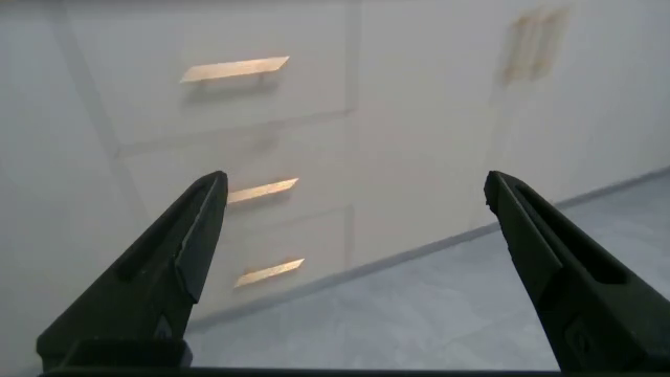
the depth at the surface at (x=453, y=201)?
About 90.0 centimeters
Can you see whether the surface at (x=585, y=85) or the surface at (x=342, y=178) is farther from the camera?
The surface at (x=585, y=85)
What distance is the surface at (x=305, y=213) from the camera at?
About 71.4 centimeters
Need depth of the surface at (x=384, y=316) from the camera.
About 86.0 centimeters
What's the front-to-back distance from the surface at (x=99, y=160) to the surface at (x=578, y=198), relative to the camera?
About 65.7 centimeters
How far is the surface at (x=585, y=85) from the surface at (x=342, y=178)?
About 65.7 centimeters
